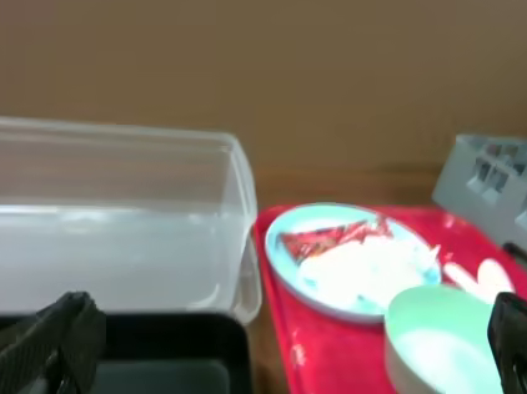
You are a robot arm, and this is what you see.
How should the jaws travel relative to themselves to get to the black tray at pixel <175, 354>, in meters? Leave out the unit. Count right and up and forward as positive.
(-0.089, -0.180, 0.136)
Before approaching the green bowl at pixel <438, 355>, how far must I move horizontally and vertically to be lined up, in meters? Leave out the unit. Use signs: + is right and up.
(0.116, -0.207)
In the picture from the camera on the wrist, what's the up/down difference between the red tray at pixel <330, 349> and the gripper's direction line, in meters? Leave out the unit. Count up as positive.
-0.202
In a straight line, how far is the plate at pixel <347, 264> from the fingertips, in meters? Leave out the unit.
0.345
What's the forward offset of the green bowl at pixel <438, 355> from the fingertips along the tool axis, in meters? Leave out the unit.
0.157
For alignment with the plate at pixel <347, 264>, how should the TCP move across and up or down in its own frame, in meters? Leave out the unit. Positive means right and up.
(0.054, -0.206)
